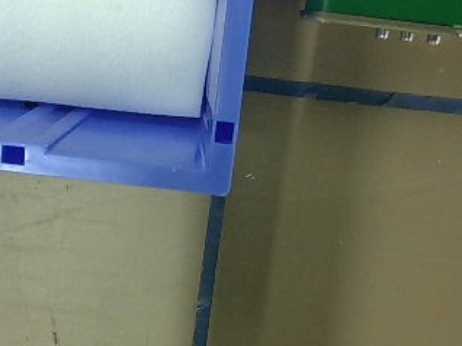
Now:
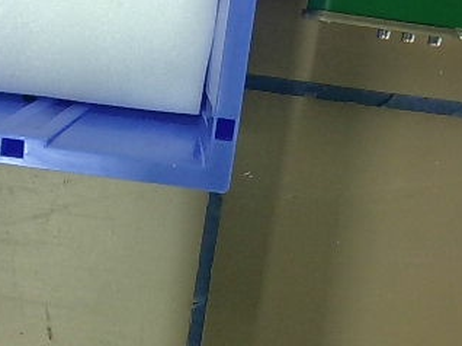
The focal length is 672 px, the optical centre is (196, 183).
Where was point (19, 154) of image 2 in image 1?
[20, 161]
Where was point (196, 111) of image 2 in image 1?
[197, 114]
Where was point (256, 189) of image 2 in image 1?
[258, 191]
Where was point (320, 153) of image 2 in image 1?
[321, 153]
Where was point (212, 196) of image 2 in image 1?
[214, 199]
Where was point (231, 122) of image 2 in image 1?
[230, 125]
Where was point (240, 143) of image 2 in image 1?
[240, 145]
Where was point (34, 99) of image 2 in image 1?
[35, 105]
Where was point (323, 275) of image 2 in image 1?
[327, 275]
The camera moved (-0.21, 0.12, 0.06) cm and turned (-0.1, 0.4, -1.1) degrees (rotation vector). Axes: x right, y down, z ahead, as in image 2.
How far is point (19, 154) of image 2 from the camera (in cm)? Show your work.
Same point in image 1: (20, 161)
Lens distortion: small
Without the rotation = (20, 161) rotated by (0.1, -0.4, 1.1) degrees = (15, 156)
Disparity in x = 15 - 19 = -4 px, too small to triangulate
Depth: about 30.2 cm
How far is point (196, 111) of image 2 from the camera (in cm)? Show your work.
Same point in image 1: (197, 114)
Lens distortion: small
Without the rotation = (197, 114) rotated by (0.1, -0.4, 1.1) degrees = (194, 113)
Disparity in x = 194 - 196 = -2 px, too small to triangulate
Depth: about 40.3 cm
